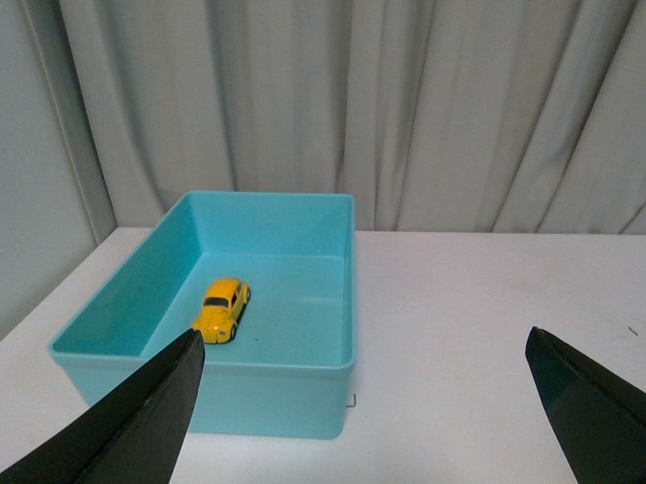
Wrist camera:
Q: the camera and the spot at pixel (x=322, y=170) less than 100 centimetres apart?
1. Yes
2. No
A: 1
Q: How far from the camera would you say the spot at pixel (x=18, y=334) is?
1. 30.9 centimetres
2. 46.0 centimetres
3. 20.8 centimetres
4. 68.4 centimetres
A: 2
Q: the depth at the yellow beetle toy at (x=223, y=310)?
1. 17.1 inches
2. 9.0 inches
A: 1
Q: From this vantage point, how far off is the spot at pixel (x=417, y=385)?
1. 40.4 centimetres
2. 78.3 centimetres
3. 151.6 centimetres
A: 1
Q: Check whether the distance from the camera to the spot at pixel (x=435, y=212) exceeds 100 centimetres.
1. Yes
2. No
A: 2
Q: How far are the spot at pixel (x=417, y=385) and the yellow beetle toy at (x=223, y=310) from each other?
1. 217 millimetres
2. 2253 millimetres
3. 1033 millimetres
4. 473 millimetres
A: 1
